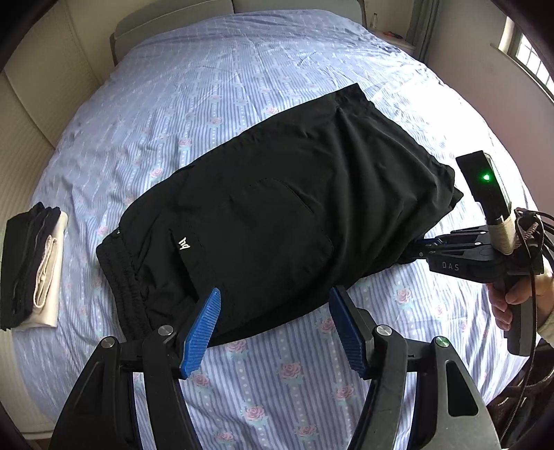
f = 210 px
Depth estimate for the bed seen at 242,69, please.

40.1 cm

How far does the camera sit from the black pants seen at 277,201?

23.6 cm

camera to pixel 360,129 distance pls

27.7 cm

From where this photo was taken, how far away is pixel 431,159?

26.8 cm

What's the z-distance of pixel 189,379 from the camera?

18.0 cm

